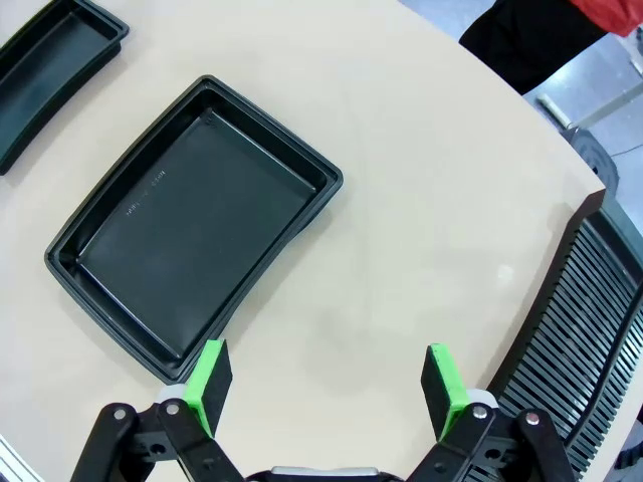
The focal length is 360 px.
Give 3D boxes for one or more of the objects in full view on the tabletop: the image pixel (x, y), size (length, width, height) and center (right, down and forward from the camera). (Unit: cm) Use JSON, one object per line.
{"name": "black rectangular tray", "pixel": [163, 252], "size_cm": [19.1, 13.7, 2.9], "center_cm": [-9.6, -1.5, 24.4]}

